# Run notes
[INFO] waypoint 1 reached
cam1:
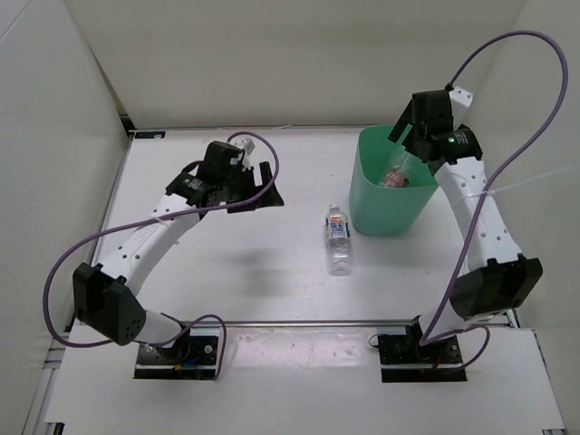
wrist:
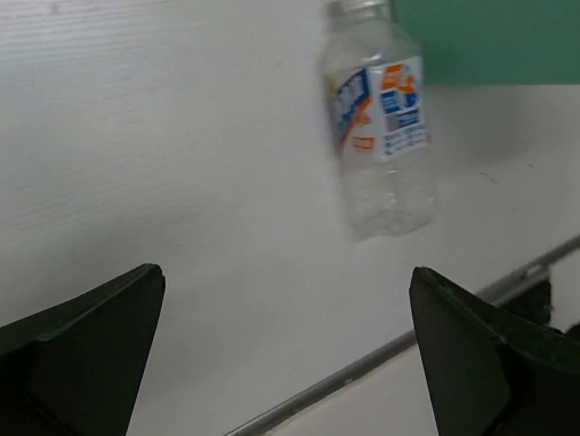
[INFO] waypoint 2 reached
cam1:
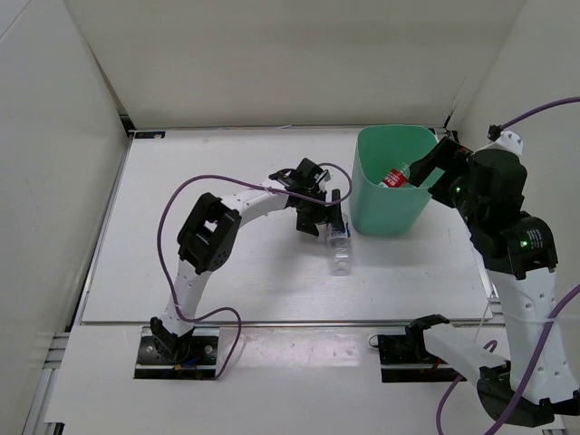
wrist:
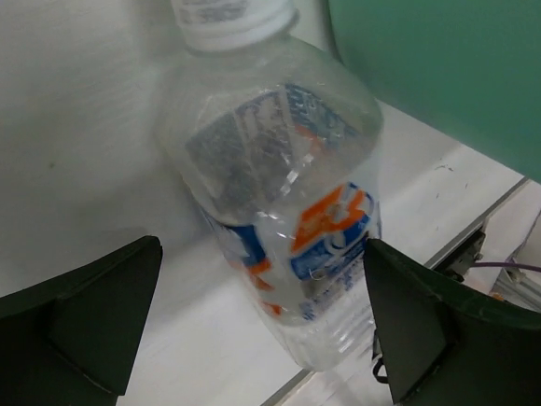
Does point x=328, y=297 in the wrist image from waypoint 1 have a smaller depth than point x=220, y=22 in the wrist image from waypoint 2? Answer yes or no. no
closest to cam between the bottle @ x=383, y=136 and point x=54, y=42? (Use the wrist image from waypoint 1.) point x=54, y=42
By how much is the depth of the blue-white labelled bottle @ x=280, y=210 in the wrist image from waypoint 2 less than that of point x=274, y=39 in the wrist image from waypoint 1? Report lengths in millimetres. 240 mm
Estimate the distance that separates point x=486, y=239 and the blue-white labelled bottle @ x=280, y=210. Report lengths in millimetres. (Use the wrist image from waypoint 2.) about 496 mm
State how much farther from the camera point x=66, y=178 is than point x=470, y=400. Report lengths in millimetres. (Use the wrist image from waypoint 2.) about 56 mm
